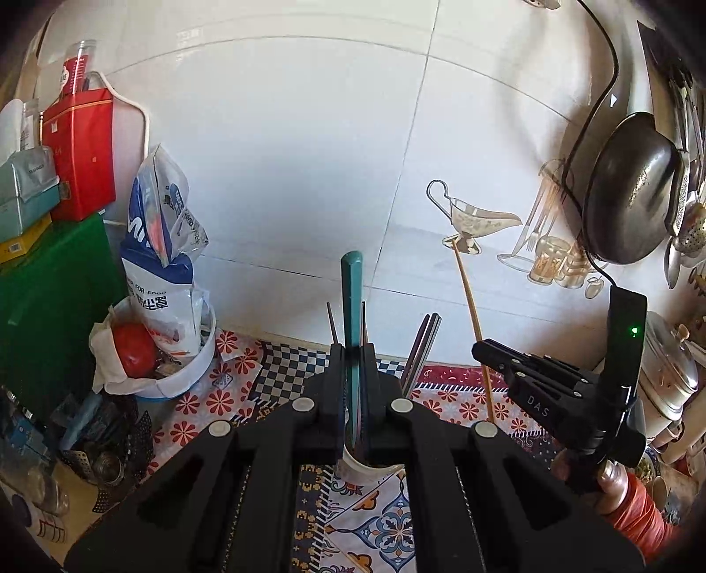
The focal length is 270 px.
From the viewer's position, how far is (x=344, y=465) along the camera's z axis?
25.4cm

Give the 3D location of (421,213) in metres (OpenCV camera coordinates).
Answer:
(0.079, -0.081, 0.302)

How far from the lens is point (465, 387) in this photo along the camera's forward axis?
447 millimetres

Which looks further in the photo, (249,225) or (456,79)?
(249,225)

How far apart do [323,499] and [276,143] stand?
437 millimetres

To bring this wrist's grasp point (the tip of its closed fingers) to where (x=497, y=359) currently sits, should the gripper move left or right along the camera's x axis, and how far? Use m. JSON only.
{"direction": "right", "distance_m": 0.122}

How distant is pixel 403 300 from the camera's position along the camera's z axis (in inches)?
14.75

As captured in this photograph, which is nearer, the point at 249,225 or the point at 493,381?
the point at 249,225

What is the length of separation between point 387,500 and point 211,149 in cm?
50.1

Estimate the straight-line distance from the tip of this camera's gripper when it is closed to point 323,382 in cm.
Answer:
3.7

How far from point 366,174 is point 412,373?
228mm

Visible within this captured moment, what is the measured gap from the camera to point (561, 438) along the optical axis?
0.363 feet

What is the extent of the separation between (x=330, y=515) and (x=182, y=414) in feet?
0.792

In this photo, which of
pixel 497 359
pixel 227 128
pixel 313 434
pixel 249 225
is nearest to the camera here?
pixel 313 434

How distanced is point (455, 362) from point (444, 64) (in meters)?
0.448

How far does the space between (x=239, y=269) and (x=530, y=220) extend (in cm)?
40.1

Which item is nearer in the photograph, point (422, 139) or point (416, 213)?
point (422, 139)

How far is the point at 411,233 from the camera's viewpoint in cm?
31.8

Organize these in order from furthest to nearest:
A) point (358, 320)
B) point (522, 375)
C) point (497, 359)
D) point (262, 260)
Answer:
point (262, 260) > point (497, 359) > point (522, 375) > point (358, 320)

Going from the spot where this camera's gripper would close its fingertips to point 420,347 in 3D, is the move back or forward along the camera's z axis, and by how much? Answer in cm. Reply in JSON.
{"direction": "forward", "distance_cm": 16.2}

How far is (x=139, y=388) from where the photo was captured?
22.8 centimetres

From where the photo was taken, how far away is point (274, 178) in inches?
11.35

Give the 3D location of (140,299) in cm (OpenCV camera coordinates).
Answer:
(-23.8, 1.8, 23.4)

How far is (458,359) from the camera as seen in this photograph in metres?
0.438

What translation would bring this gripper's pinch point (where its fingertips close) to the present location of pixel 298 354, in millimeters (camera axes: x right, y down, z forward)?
(-91, 83, 303)

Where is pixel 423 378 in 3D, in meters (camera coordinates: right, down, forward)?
(0.123, 0.166, 0.444)

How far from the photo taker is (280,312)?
40.4cm
